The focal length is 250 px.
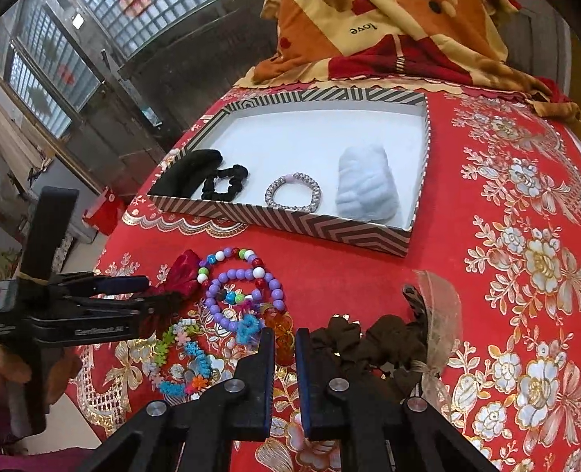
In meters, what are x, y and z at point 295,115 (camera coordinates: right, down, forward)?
(0.010, -0.188, 0.360)

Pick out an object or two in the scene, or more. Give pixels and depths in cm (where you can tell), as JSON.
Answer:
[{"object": "striped tray", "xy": [277, 222], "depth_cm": 22.1}, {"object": "brown scrunchie", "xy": [366, 341], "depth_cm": 13.9}, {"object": "pale blue fluffy scrunchie", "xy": [366, 186], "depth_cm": 18.2}, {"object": "silver hair tie", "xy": [293, 193]}, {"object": "patterned blanket", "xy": [379, 34]}]

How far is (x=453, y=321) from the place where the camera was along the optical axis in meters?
0.117

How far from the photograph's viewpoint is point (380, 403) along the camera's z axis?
60 mm

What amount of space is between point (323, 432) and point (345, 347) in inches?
3.45

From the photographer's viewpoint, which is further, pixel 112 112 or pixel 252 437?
pixel 112 112

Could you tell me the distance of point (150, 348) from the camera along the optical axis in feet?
0.683

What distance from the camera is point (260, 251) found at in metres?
0.231

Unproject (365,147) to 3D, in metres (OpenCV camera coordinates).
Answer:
(0.070, -0.085, 0.221)

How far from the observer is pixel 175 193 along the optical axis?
0.300m

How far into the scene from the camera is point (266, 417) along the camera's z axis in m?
0.059

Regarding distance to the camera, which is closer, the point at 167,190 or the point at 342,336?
the point at 342,336

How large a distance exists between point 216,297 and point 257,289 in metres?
0.042

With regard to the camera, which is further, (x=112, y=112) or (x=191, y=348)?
(x=112, y=112)

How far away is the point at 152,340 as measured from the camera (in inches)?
8.39

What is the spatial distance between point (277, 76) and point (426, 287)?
1.796ft

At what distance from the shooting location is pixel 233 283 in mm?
219

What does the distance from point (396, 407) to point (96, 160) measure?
238.6 cm
